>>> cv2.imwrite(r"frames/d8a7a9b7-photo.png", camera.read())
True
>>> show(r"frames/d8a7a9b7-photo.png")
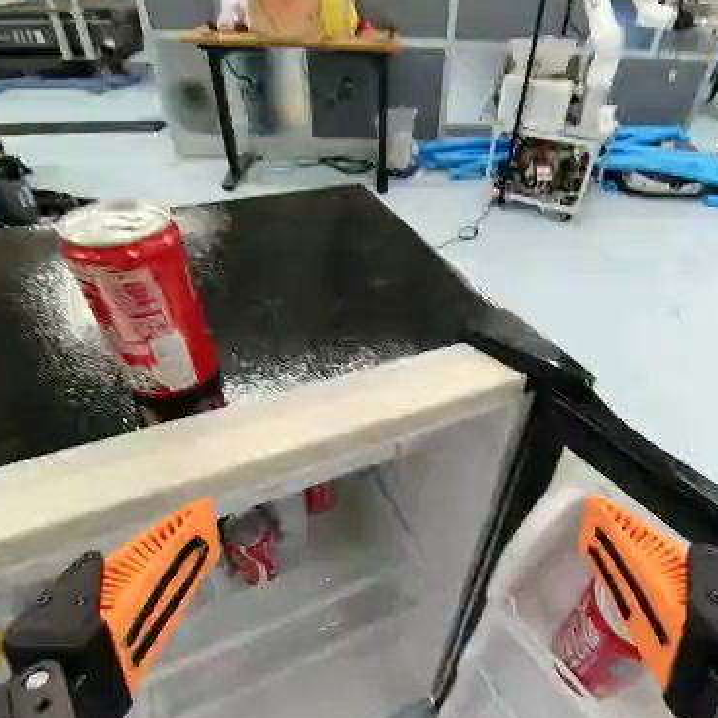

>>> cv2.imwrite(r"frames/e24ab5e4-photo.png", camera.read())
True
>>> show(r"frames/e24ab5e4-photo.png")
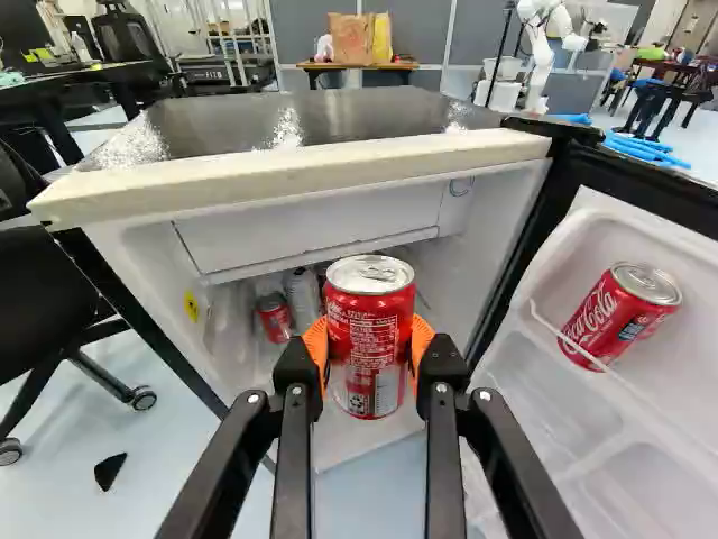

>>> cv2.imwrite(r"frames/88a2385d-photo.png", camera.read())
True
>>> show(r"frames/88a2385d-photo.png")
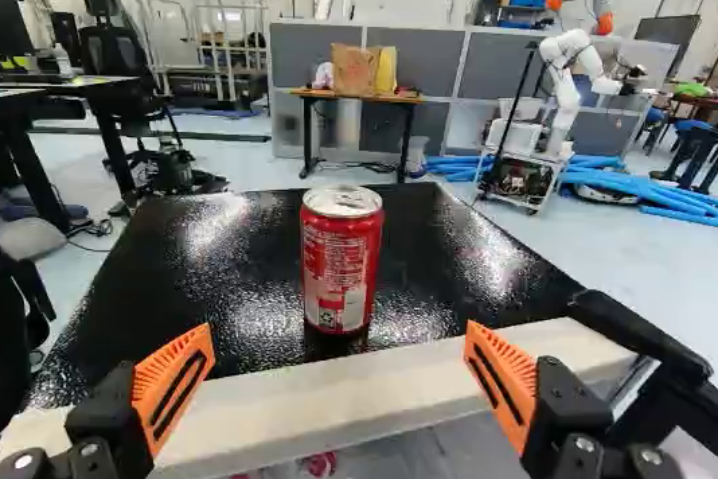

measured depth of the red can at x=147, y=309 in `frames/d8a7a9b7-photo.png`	250 millimetres
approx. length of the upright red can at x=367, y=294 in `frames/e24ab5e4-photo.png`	109 millimetres
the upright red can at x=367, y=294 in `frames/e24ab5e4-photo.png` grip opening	49 millimetres
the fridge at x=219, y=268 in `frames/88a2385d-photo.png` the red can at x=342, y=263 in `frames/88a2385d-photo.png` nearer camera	The red can
